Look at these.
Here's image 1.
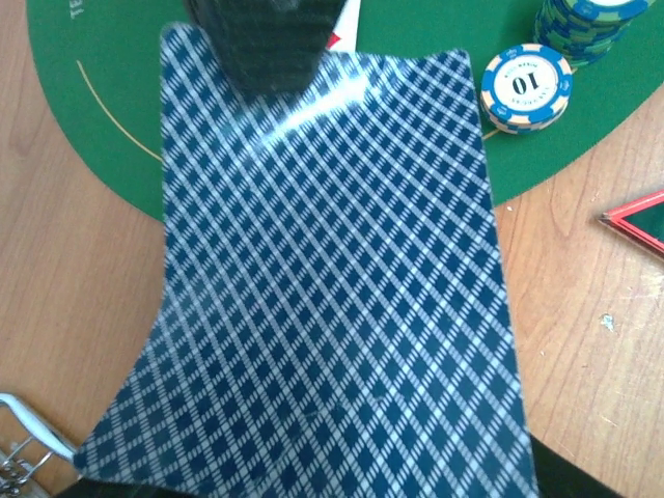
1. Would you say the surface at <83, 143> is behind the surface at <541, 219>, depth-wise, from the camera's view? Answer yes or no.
Yes.
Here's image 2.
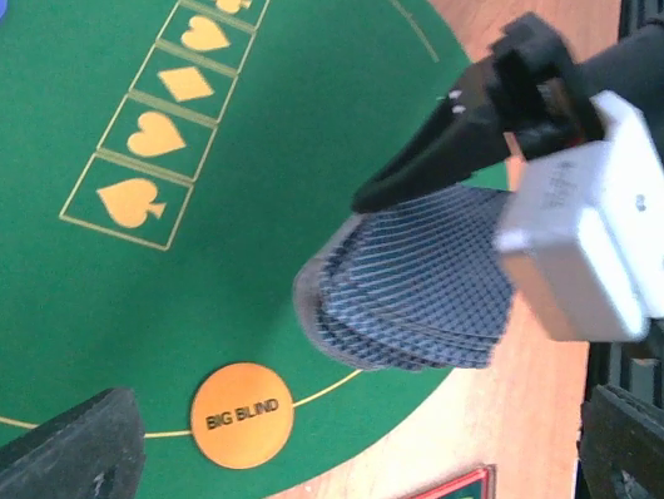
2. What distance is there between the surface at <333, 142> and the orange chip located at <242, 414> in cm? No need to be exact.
18
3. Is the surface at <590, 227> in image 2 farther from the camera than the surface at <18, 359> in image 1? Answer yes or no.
No.
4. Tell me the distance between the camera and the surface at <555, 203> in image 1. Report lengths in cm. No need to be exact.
21
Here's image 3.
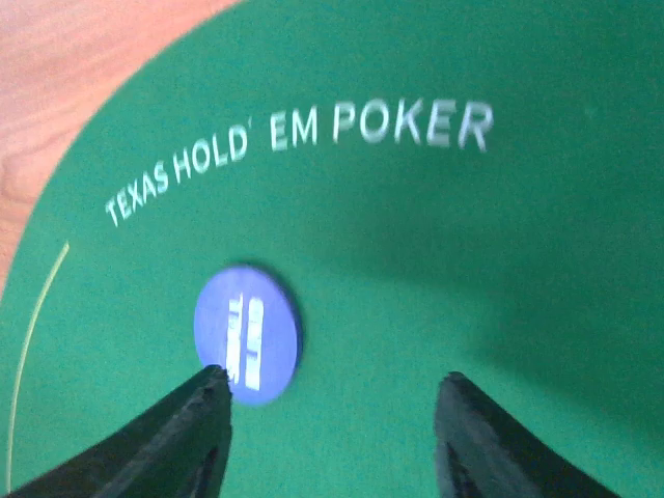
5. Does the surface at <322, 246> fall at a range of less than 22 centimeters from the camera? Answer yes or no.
Yes.
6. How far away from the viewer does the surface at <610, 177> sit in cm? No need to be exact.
9
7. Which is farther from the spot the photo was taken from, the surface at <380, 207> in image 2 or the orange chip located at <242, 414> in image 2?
orange chip located at <242, 414> in image 2
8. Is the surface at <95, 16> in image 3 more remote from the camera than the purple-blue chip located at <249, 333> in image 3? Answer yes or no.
Yes.
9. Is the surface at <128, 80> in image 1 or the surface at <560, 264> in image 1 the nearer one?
surface at <560, 264> in image 1
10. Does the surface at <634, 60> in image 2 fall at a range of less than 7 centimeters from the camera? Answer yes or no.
No.
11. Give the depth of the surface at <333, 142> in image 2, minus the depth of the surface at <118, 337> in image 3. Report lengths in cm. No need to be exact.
15
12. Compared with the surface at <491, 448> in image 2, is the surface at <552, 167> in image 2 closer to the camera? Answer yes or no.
Yes.
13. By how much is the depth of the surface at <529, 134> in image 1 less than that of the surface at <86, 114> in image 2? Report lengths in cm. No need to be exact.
7
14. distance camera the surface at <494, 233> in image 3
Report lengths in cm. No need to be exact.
10
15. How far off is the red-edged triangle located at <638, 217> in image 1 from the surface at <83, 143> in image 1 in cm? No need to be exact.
34
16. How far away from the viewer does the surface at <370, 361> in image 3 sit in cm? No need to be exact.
12
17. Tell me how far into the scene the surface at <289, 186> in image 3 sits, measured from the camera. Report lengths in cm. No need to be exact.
13
